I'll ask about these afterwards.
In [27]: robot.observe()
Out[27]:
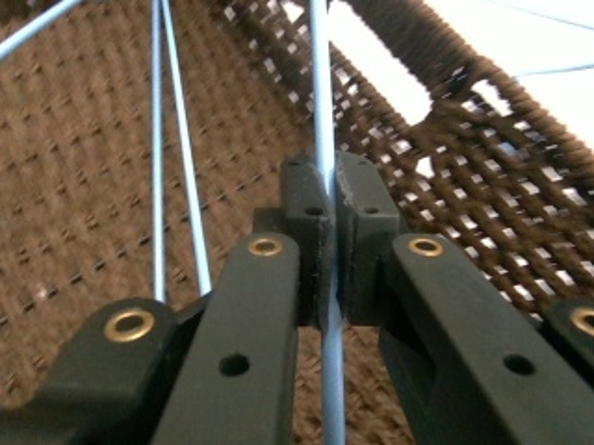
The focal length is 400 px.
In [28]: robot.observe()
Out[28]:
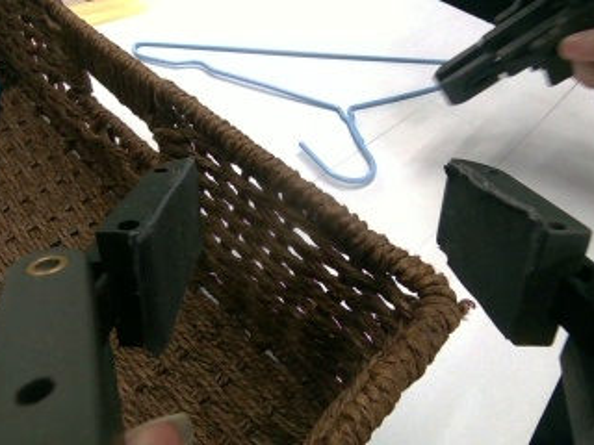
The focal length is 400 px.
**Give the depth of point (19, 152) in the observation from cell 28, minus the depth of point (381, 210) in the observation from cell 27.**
19.4 cm

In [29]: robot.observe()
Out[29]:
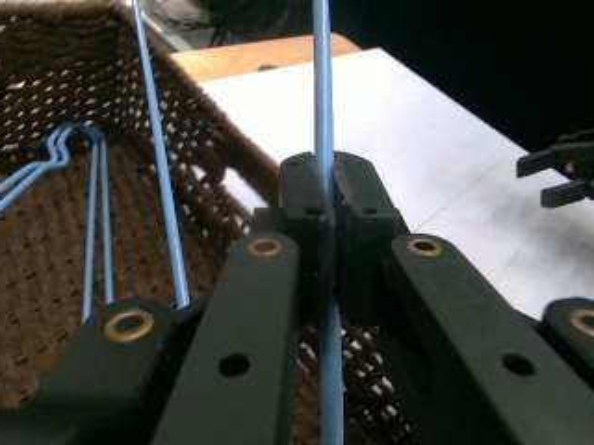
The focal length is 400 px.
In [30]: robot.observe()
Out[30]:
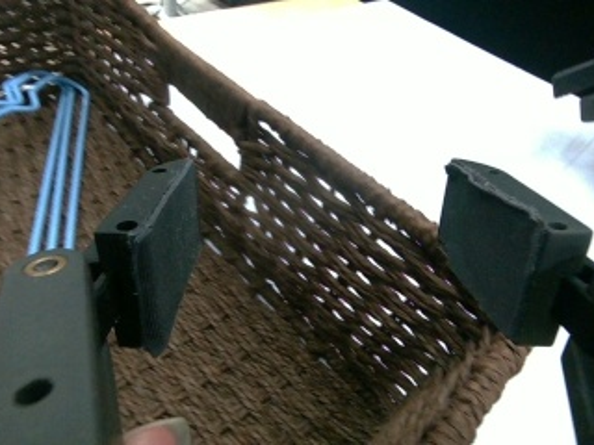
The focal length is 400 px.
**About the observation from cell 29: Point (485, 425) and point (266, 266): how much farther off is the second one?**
approximately 2.6 cm

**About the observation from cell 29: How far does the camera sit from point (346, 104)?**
approximately 55.5 cm

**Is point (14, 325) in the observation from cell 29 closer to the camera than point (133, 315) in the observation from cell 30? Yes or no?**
no

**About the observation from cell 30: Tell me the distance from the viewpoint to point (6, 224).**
approximately 24.9 cm

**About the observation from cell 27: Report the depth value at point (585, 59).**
approximately 38.8 cm

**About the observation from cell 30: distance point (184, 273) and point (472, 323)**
approximately 10.4 cm

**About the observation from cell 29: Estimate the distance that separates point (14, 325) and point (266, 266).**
approximately 24.0 cm

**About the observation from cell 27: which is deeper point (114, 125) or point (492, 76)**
point (114, 125)

